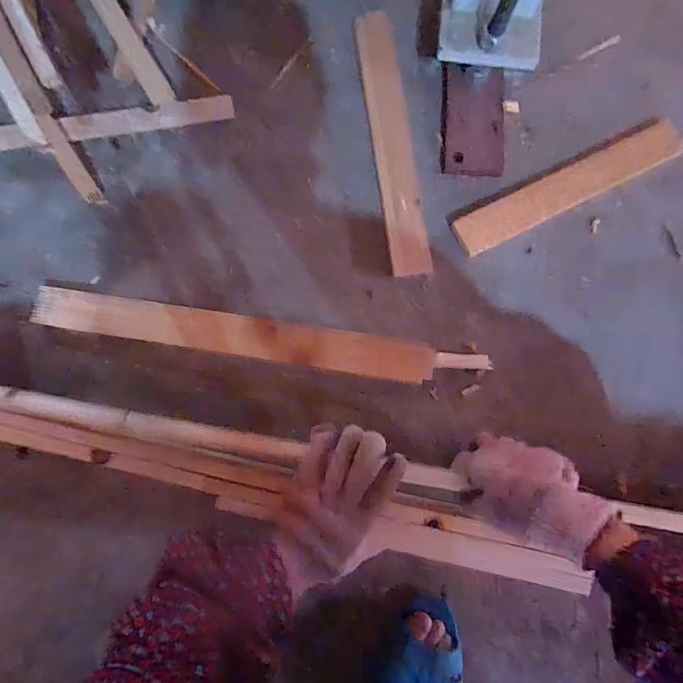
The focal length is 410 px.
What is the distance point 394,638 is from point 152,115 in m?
0.69

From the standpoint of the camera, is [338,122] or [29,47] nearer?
[29,47]

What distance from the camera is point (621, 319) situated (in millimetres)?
516

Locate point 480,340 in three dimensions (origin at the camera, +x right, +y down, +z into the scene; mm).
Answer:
(170, -1, 511)

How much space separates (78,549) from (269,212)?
0.48 metres

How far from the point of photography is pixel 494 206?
515 mm

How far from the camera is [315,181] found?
537mm

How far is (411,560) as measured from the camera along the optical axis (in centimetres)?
48.3

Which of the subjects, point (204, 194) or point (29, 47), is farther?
point (204, 194)

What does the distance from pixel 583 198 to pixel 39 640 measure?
83.9cm

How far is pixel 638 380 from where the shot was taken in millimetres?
512

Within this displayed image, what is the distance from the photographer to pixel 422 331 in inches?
20.41

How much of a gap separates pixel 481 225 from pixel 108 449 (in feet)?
1.66

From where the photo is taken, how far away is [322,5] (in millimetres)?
557

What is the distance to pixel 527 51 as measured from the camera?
49.3cm

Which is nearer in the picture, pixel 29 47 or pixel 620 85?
pixel 29 47

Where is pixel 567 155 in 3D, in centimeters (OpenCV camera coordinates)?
(28.9, -23.9, 53.1)

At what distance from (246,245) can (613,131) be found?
496mm

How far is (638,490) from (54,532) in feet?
2.30

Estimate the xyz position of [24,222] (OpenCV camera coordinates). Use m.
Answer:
(-0.418, -0.157, 0.529)

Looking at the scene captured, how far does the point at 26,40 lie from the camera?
0.39 m
